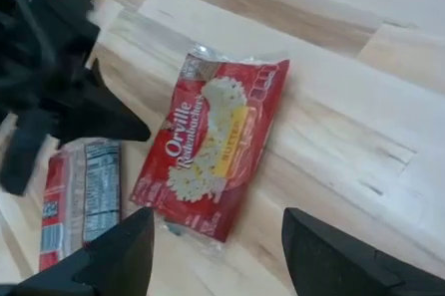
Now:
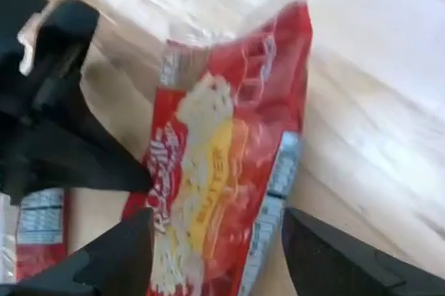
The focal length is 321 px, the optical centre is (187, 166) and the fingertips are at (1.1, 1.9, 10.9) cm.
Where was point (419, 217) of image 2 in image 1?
[361, 183]
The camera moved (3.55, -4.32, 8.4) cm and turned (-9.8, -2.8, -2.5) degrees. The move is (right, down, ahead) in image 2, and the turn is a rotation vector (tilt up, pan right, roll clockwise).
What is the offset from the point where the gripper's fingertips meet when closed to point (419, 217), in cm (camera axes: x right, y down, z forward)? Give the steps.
Match in image 1: (361, 183)
Lens distortion: small
Without the rotation = (361, 183) rotated by (9.8, 2.8, 2.5) degrees = (383, 136)
Shift in y = 136 − 217 = -81 px
Pixels from centre = 136 − 166 = -30 px
Depth = (focal length × move down − pixels from centre × move ahead) / shift = (321 × (-4.32) − (-30) × 8.4) / (-81) = (-1386.72 − (-252)) / (-81) = -1134.72 / (-81) = 14.0 cm
Right of the camera = (x − centre x) × depth / focal length = (419 − 187) × 14.0 / 321 = 10.1 cm
Down from the camera = (y − centre y) × depth / focal length = (217 − 166) × 14.0 / 321 = 2.2 cm
From the fingertips = (right, down, depth) − fingertips = (10.1, 2.2, 14.0) − (1.1, 1.9, 10.9) = (9.0, 0.3, 3.1) cm
Is that point where the fingertips would close? no
